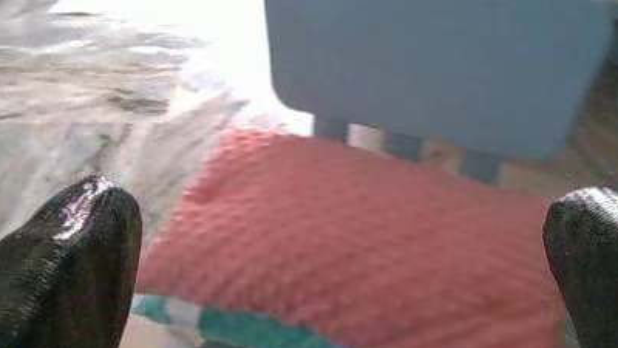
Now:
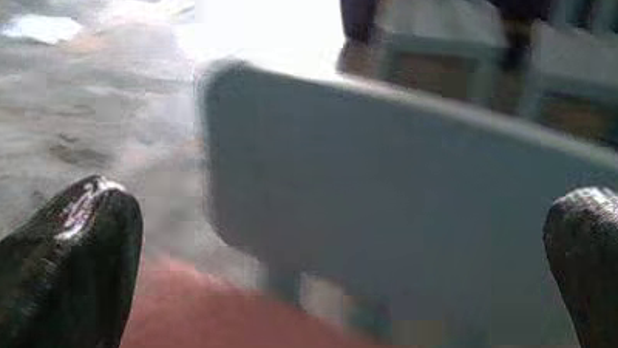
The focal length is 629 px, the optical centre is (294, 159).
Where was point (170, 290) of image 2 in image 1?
[240, 137]
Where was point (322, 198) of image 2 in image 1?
[360, 54]
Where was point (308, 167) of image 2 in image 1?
[348, 29]
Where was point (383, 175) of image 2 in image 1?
[407, 26]
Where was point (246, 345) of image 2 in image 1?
[310, 164]
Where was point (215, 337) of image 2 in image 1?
[286, 162]
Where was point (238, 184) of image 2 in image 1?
[295, 53]
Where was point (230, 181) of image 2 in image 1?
[288, 51]
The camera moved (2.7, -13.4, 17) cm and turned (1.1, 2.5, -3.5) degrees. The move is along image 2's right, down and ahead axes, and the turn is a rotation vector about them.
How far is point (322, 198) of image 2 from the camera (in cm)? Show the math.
In image 1: (360, 54)
Lens distortion: small
Corrected for the turn = (360, 54) rotated by (-1.1, -2.5, 3.5) degrees = (338, 70)
Shift in y = 70 - 198 = -128 px
Pixels from centre = 70 - 159 = -89 px
Depth = (focal length × move down - pixels from centre × move ahead) / shift = (629 × (-13.4) - (-89) × 17) / (-128) = (-8428.6 - (-1513)) / (-128) = -6915.6 / (-128) = 54.0 cm
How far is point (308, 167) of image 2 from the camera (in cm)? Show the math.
In image 1: (348, 29)
Lens distortion: small
Corrected for the turn = (348, 29) rotated by (-1.1, -2.5, 3.5) degrees = (328, 45)
Shift in y = 45 - 167 = -122 px
Pixels from centre = 45 - 159 = -114 px
Depth = (focal length × move down - pixels from centre × move ahead) / shift = (629 × (-13.4) - (-114) × 17) / (-122) = (-8428.6 - (-1938)) / (-122) = -6490.6 / (-122) = 53.2 cm
